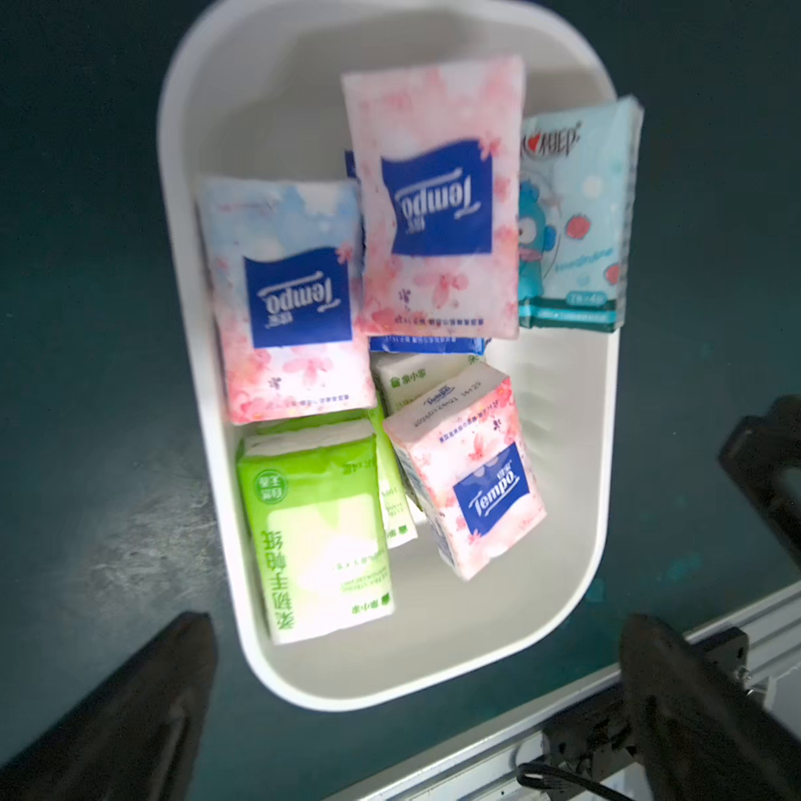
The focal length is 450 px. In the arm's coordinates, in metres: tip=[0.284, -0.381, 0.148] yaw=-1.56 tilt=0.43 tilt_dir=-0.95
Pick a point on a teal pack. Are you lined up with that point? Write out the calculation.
Teal pack: at (577, 215)
Going straight down, the gripper lands at: (349, 492)
Gap right in the image ≈ 0.077 m
Gap up in the image ≈ 0.090 m
Image right, in the arm's axes = (cos(yaw), sin(yaw)) = (cos(-1.56), sin(-1.56)) = (0.011, -1.000)
Image up, in the arm's axes = (-sin(yaw), cos(yaw)) = (1.000, 0.011)
Move = gap right · image right + gap up · image up = 0.077 · (0.011, -1.000) + 0.090 · (1.000, 0.011) = (0.091, -0.076) m
Goal = tip + move = (0.284, -0.381) + (0.091, -0.076) = (0.375, -0.457) m
Distance to move = √(0.091² + (-0.076)²) = 0.119 m
Lined up (within 0.02 m)? 0.119 ≥ 0.02, so no
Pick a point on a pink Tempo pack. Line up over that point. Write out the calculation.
Pink Tempo pack: at (433, 200)
Going straight down, the gripper lands at: (349, 492)
Gap right in the image ≈ 0.023 m
Gap up in the image ≈ 0.092 m
Image right, in the arm's axes = (cos(yaw), sin(yaw)) = (cos(-1.56), sin(-1.56)) = (0.011, -1.000)
Image up, in the arm's axes = (-sin(yaw), cos(yaw)) = (1.000, 0.011)
Move = gap right · image right + gap up · image up = 0.023 · (0.011, -1.000) + 0.092 · (1.000, 0.011) = (0.092, -0.022) m
Goal = tip + move = (0.284, -0.381) + (0.092, -0.022) = (0.376, -0.403) m
Distance to move = √(0.092² + (-0.022)²) = 0.095 m
Lined up before the move (within 0.02 m)? 0.095 ≥ 0.02, so no
